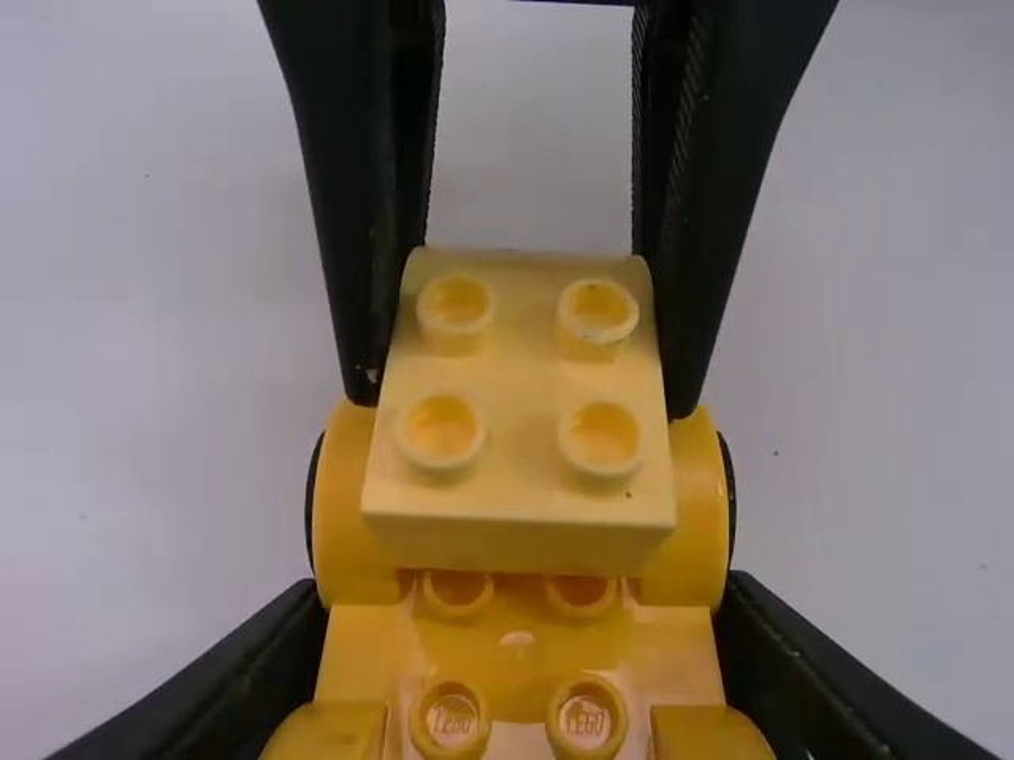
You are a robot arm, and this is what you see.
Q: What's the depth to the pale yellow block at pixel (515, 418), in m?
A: ~0.070 metres.
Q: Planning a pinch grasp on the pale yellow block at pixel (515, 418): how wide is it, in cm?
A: ~3.3 centimetres.
